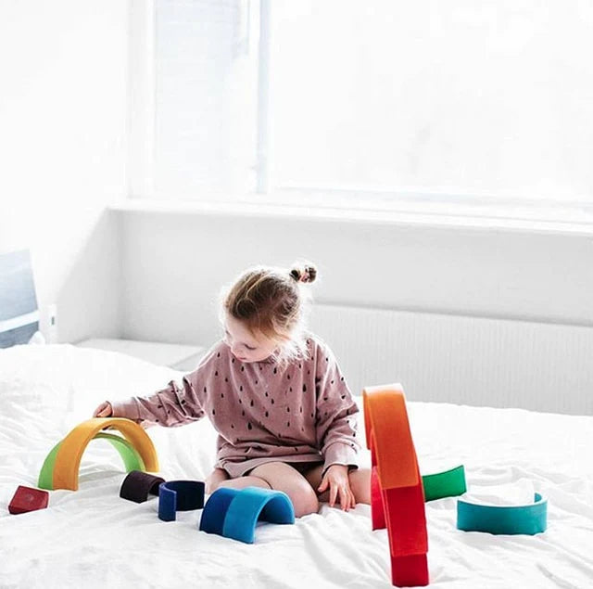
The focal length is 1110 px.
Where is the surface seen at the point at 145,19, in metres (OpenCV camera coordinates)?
(-0.54, -0.98, 3.97)

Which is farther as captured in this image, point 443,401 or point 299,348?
point 443,401

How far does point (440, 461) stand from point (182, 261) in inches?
71.5

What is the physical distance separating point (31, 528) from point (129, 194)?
2.31m

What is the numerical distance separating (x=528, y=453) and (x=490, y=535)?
0.52 metres

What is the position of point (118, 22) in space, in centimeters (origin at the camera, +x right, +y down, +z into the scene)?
(-63, -95, 389)

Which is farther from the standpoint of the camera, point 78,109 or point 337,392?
point 78,109

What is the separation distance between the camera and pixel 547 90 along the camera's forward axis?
12.2 ft

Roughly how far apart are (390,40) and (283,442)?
2.01 m

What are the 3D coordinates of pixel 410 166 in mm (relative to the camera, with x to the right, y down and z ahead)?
(399, -449, 3898)

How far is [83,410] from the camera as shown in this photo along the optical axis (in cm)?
262

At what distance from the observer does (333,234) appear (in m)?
3.79

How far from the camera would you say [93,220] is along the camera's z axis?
3.84m

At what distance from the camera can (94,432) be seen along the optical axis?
213 cm

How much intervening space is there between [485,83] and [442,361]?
0.95m

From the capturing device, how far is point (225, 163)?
13.3ft

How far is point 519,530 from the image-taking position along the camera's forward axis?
1.92m

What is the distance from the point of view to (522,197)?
378 cm

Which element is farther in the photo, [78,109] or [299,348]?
[78,109]

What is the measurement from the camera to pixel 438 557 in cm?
180

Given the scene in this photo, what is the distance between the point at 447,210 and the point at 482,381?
1.98 feet
